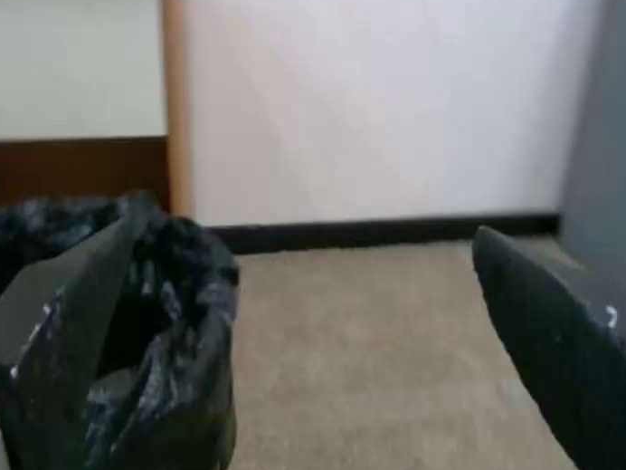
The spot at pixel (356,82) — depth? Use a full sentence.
The spot at pixel (356,82) lies at roughly 882 mm from the camera.
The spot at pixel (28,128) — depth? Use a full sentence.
The spot at pixel (28,128) lies at roughly 450 mm from the camera.
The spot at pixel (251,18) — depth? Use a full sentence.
The spot at pixel (251,18) lies at roughly 797 mm from the camera.
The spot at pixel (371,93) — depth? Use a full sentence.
The spot at pixel (371,93) lies at roughly 896 mm from the camera.
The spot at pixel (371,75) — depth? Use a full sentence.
The spot at pixel (371,75) lies at roughly 885 mm from the camera.
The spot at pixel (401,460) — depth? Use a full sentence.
The spot at pixel (401,460) lies at roughly 558 mm from the camera.
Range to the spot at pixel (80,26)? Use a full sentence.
As far as I can tell, the spot at pixel (80,26) is 435 mm from the camera.
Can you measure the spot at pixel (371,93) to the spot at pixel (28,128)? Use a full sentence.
The spot at pixel (28,128) lies at a distance from the spot at pixel (371,93) of about 626 mm.
